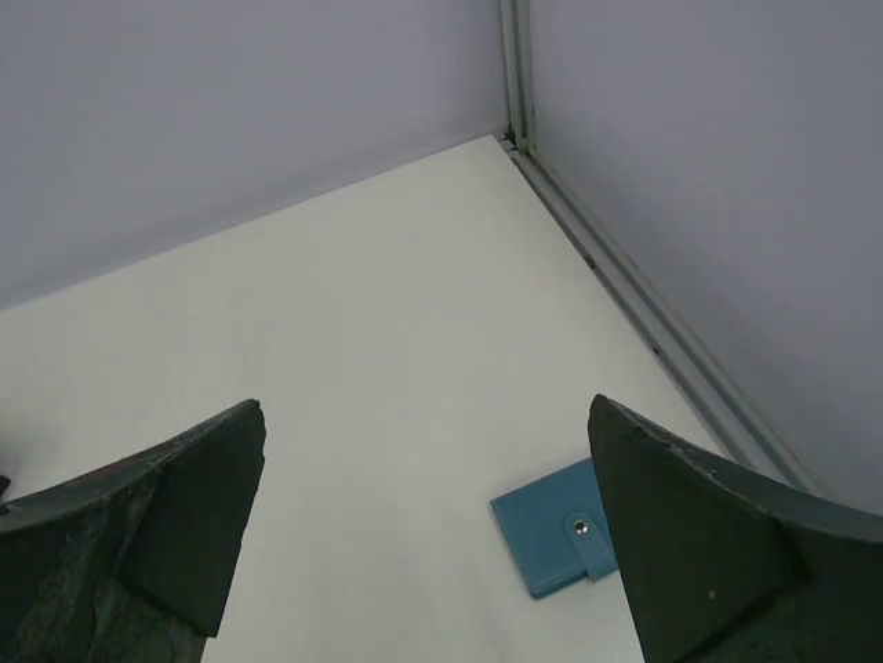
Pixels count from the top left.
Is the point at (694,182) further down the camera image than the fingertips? no
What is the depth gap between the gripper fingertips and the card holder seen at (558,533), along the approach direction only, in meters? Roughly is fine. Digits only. 0.06
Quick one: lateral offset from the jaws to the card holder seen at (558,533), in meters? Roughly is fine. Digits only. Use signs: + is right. 0.09
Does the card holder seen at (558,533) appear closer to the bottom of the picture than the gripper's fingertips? yes
